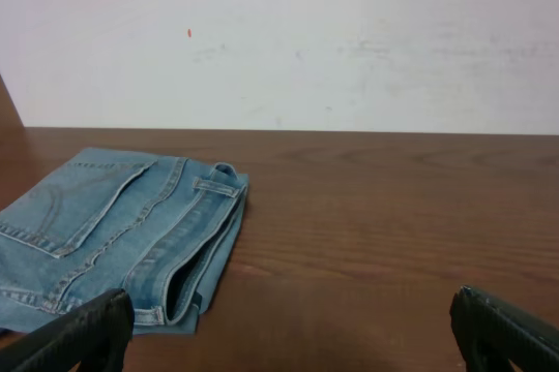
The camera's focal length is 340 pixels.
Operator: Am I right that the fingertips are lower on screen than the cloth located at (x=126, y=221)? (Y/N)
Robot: Y
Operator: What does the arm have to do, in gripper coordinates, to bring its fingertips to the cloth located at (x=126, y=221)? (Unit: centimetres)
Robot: left: 15.3 cm, down: 9.2 cm, forward: 19.0 cm
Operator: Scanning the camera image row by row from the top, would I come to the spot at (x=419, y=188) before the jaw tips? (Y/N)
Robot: Y
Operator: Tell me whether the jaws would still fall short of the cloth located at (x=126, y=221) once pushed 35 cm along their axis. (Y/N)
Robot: N
